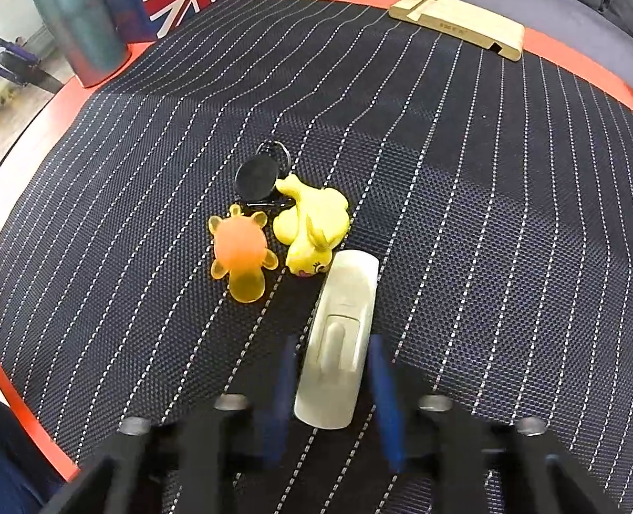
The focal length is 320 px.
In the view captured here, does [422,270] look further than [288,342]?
Yes

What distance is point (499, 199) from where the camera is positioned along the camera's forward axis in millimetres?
146

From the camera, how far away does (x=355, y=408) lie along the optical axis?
11.6 centimetres

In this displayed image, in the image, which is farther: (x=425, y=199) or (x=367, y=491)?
(x=425, y=199)

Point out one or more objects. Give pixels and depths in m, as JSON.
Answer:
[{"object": "striped mat", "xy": [514, 249], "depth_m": 0.135}, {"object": "cream plastic hook", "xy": [342, 338], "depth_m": 0.120}, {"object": "black key fob", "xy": [257, 178], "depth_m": 0.148}, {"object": "orange toy", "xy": [242, 254], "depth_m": 0.133}, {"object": "yellow toy", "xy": [312, 228], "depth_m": 0.126}]

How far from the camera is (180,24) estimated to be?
0.28 metres

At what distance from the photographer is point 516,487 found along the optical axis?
49 millimetres

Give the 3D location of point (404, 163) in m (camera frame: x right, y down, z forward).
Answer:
(0.045, -0.048, 0.156)

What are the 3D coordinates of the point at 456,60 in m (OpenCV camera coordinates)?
(0.109, -0.157, 0.204)

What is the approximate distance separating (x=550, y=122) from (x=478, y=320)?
16.5 cm

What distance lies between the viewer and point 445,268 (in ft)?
0.45

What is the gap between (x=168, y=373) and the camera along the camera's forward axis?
12.6cm

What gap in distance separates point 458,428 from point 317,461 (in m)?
0.07

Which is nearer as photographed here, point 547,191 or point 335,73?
point 547,191

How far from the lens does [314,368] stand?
0.382 feet

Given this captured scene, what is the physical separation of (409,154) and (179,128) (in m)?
0.14

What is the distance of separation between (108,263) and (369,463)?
162mm

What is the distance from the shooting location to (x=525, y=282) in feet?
0.42
